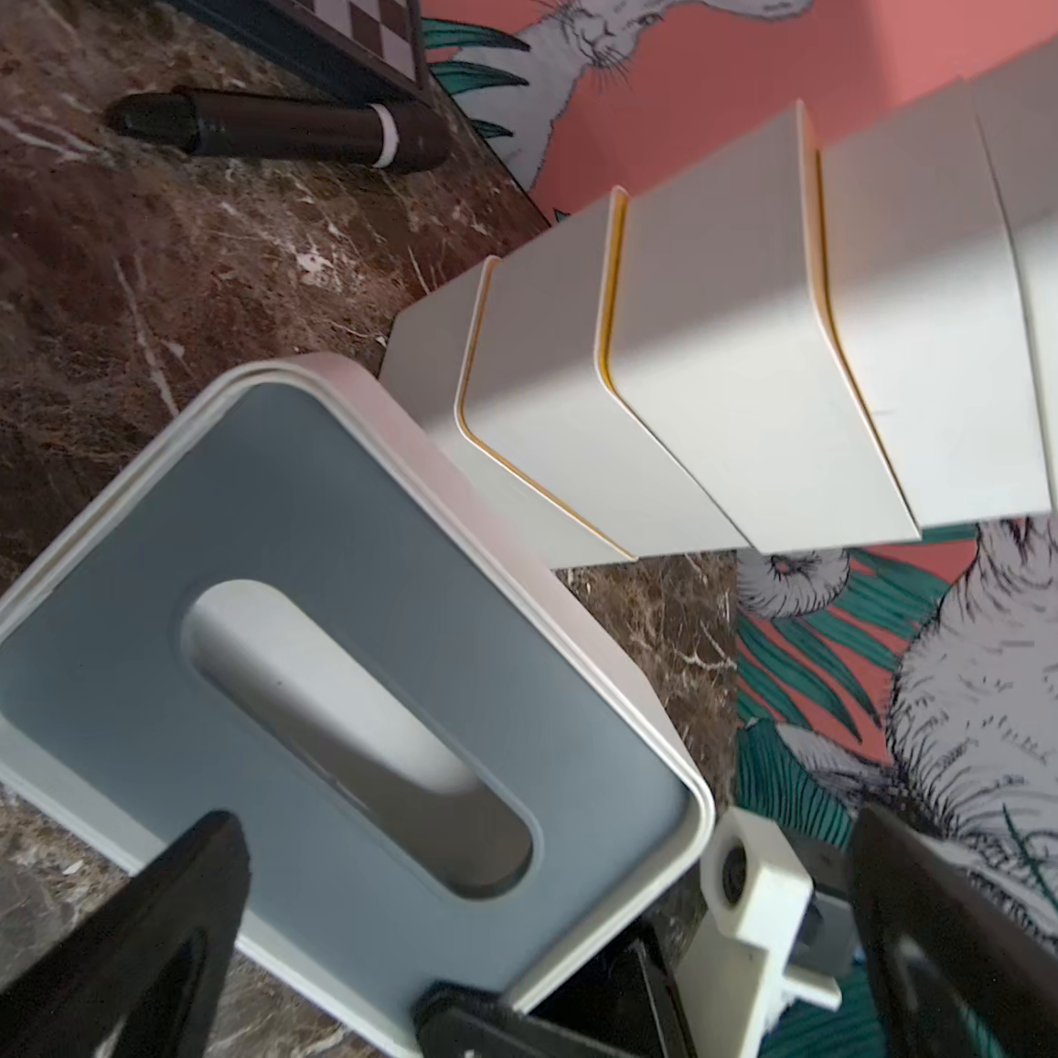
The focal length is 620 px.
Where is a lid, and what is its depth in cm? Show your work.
Position in the image: (293, 626)
Endpoints: (100, 494), (560, 978)
Apparent span = √((560 - 100)² + (978 - 494)²) = 668 px
True span ≈ 16.9 cm
Distance = focal length · true span / apparent span = 620 · 16.9 / 668 = 15.7 cm
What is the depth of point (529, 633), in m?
0.157
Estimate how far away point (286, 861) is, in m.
0.162
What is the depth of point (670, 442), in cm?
31.9
